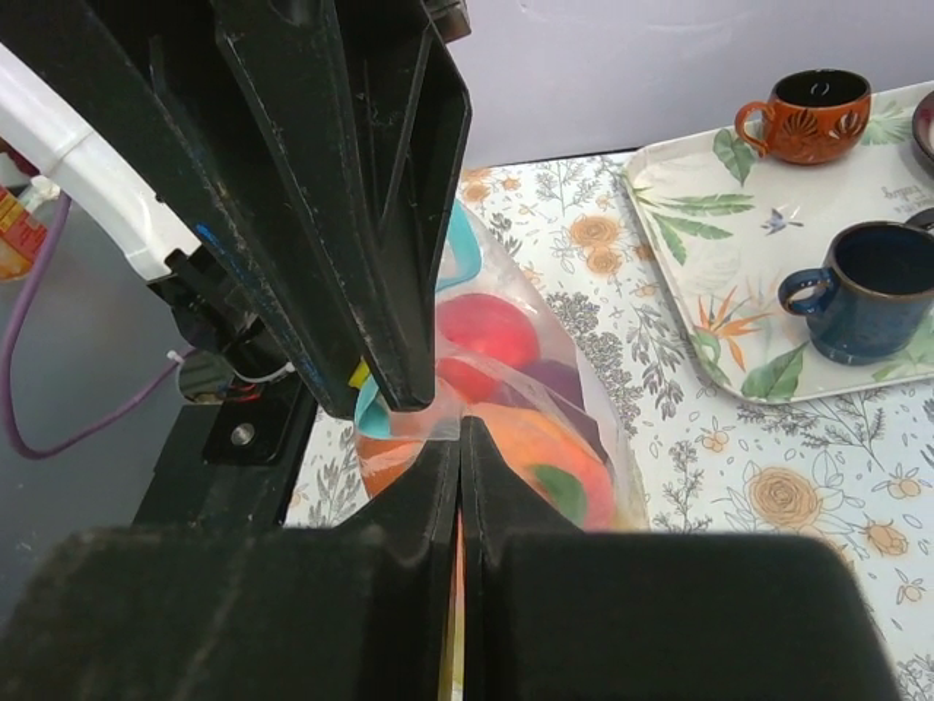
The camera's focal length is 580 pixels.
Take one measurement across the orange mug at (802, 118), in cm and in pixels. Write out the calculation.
True size ≈ 8.4 cm
Edges: (802, 72), (802, 165)
Apparent size = 165 - 72 = 93 px
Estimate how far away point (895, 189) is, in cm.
47.5
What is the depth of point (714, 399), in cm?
40.2
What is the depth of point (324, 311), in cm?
12.3
